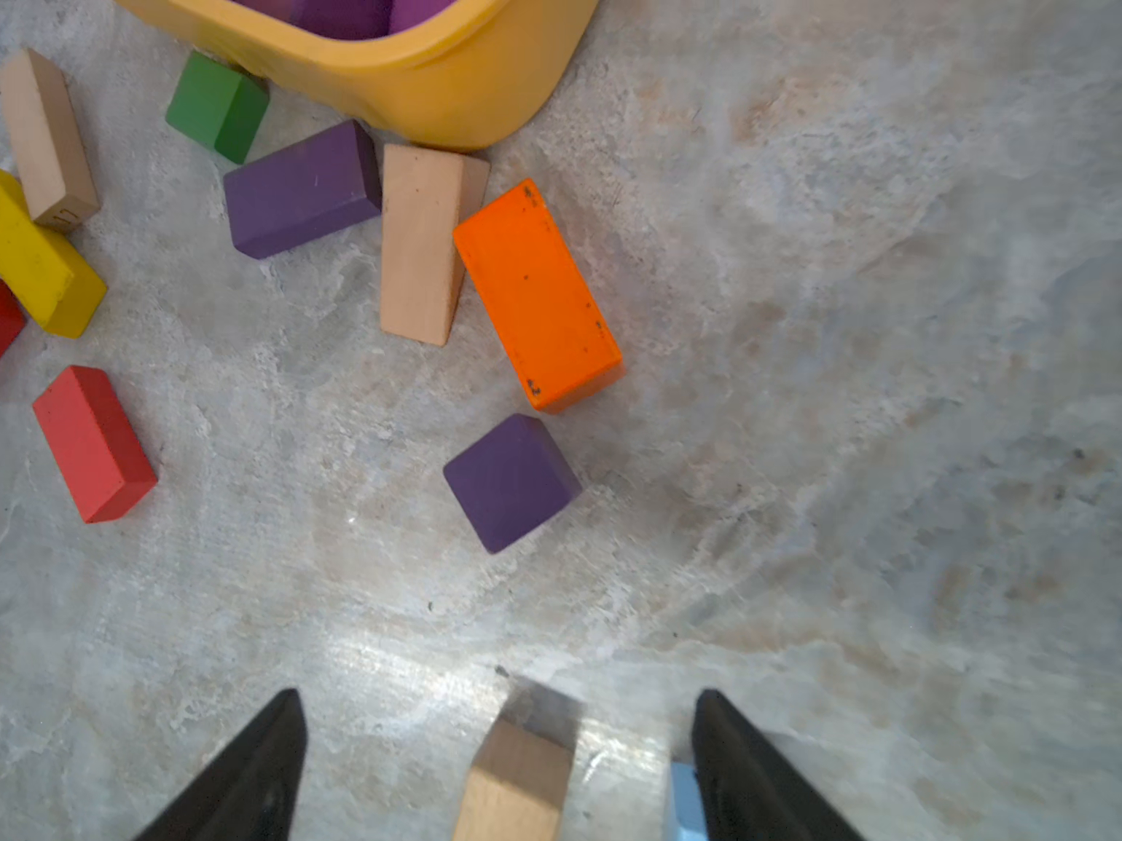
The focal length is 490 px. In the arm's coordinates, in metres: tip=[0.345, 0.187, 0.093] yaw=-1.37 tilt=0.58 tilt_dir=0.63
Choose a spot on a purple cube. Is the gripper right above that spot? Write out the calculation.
Purple cube: pixel (507, 480)
Going straight down, the gripper lands at: (574, 604)
Gap right in the picture ≈ -0.017 m
Gap up in the picture ≈ 0.041 m
Picture right, in the arm's axes = (cos(yaw), sin(yaw)) = (cos(-1.37), sin(-1.37)) = (0.199, -0.980)
Picture up, in the arm's axes = (-sin(yaw), cos(yaw)) = (0.980, 0.199)
Move = gap right × picture right + gap up × picture up = -0.017 × (0.199, -0.980) + 0.041 × (0.980, 0.199) = (0.037, 0.025) m
Target = tip + move = (0.345, 0.187) + (0.037, 0.025) = (0.382, 0.212) m
Length of the move = √(0.037² + 0.025²) = 0.045 m
Lined up (within 0.02 m)? 0.045 ≥ 0.02, so no
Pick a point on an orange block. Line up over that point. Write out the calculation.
Orange block: pixel (535, 294)
Going straight down, the gripper lands at: (574, 604)
Gap right in the picture ≈ -0.007 m
Gap up in the picture ≈ 0.093 m
Picture right, in the arm's axes = (cos(yaw), sin(yaw)) = (cos(-1.37), sin(-1.37)) = (0.199, -0.980)
Picture up, in the arm's axes = (-sin(yaw), cos(yaw)) = (0.980, 0.199)
Move = gap right × picture right + gap up × picture up = -0.007 × (0.199, -0.980) + 0.093 × (0.980, 0.199) = (0.090, 0.025) m
Target = tip + move = (0.345, 0.187) + (0.090, 0.025) = (0.435, 0.212) m
Length of the move = √(0.090² + 0.025²) = 0.093 m
Lined up before moving (within 0.02 m)? 0.093 ≥ 0.02, so no
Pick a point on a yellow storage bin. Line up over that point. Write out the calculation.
Yellow storage bin: pixel (447, 84)
Going straight down, the gripper lands at: (574, 604)
Gap right in the picture ≈ -0.029 m
Gap up in the picture ≈ 0.146 m
Picture right, in the arm's axes = (cos(yaw), sin(yaw)) = (cos(-1.37), sin(-1.37)) = (0.199, -0.980)
Picture up, in the arm's axes = (-sin(yaw), cos(yaw)) = (0.980, 0.199)
Move = gap right × picture right + gap up × picture up = -0.029 × (0.199, -0.980) + 0.146 × (0.980, 0.199) = (0.137, 0.057) m
Target = tip + move = (0.345, 0.187) + (0.137, 0.057) = (0.482, 0.244) m
Length of the move = √(0.137² + 0.057²) = 0.148 m
Lined up before moving (within 0.02 m)? 0.148 ≥ 0.02, so no
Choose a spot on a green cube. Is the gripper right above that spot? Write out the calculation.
Green cube: pixel (216, 105)
Going straight down, the gripper lands at: (574, 604)
Gap right in the picture ≈ -0.141 m
Gap up in the picture ≈ 0.181 m
Picture right, in the arm's axes = (cos(yaw), sin(yaw)) = (cos(-1.37), sin(-1.37)) = (0.199, -0.980)
Picture up, in the arm's axes = (-sin(yaw), cos(yaw)) = (0.980, 0.199)
Move = gap right × picture right + gap up × picture up = -0.141 × (0.199, -0.980) + 0.181 × (0.980, 0.199) = (0.149, 0.174) m
Target = tip + move = (0.345, 0.187) + (0.149, 0.174) = (0.494, 0.361) m
Length of the move = √(0.149² + 0.174²) = 0.229 m
Lined up (within 0.02 m)? 0.229 ≥ 0.02, so no
